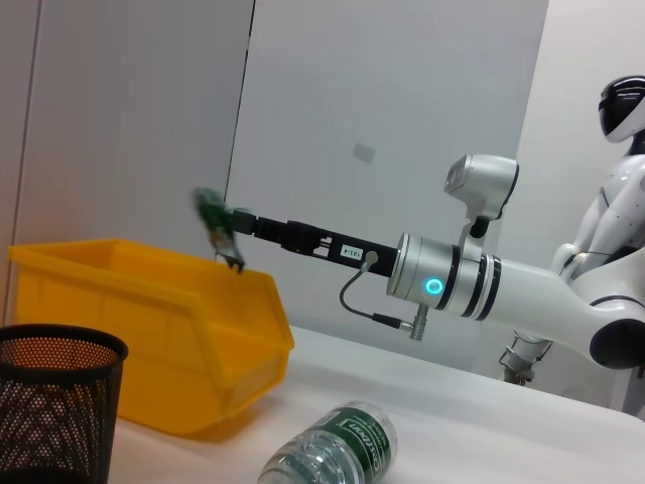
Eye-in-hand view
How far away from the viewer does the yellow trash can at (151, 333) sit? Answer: 0.477 m.
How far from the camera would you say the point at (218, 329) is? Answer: 0.593 m.
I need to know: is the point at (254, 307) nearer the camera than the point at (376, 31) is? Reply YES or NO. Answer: YES.
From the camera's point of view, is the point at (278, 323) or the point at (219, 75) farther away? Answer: The point at (219, 75).
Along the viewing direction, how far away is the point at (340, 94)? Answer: 0.856 m.
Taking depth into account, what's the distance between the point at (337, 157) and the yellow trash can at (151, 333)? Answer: 0.460 m.
